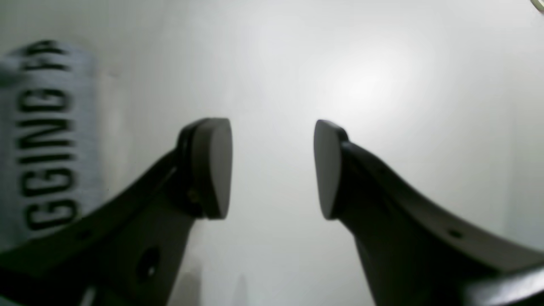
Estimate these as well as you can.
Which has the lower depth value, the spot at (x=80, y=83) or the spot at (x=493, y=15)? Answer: spot at (x=80, y=83)
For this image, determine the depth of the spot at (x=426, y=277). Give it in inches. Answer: 2.1
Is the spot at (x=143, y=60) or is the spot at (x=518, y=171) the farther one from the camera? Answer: spot at (x=518, y=171)
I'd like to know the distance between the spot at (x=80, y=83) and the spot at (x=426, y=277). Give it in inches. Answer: 11.8
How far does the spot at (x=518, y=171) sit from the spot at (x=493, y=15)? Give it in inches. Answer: 9.7
